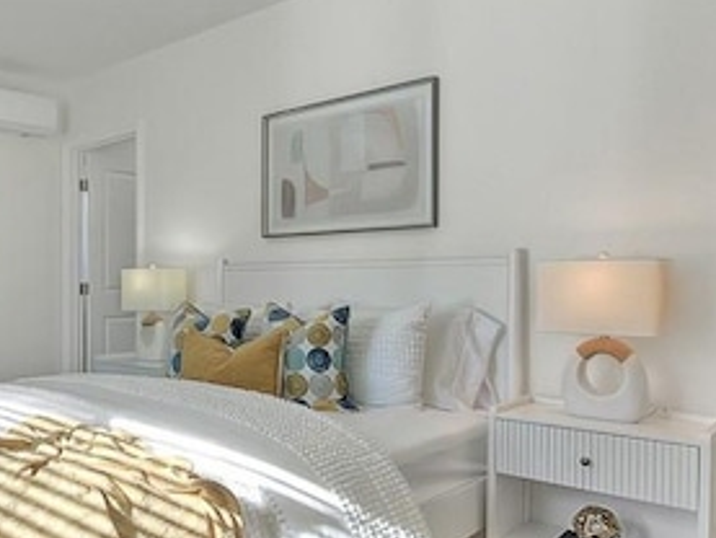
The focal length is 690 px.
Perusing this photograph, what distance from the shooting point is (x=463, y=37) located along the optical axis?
3.03 m

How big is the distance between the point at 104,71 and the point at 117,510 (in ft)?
12.0

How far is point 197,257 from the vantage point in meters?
3.82

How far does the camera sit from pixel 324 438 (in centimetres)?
196

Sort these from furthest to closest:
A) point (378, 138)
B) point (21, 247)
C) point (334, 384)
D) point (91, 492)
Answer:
point (21, 247) > point (378, 138) > point (334, 384) > point (91, 492)

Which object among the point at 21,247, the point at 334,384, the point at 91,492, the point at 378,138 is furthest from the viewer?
the point at 21,247

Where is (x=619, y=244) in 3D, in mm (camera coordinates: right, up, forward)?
(851, 79, 2709)

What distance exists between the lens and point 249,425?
6.23 ft

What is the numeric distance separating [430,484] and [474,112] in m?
1.50

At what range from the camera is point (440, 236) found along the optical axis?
10.1 feet

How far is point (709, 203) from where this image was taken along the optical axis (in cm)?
257

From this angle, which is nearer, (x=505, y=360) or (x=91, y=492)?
(x=91, y=492)

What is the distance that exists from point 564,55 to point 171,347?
2007 mm

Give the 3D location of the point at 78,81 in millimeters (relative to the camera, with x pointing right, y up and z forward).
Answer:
(-1903, 1283, 4418)

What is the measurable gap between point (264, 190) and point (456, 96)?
3.40 ft

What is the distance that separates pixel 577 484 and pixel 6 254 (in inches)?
137

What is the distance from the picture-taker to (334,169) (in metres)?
3.31

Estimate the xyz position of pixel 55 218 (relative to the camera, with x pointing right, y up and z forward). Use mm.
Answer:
(-2082, 351, 4412)

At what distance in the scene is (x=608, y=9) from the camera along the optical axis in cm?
275

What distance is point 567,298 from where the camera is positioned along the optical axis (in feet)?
8.00

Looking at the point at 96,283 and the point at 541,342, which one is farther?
the point at 96,283

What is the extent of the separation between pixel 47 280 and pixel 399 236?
8.48 feet
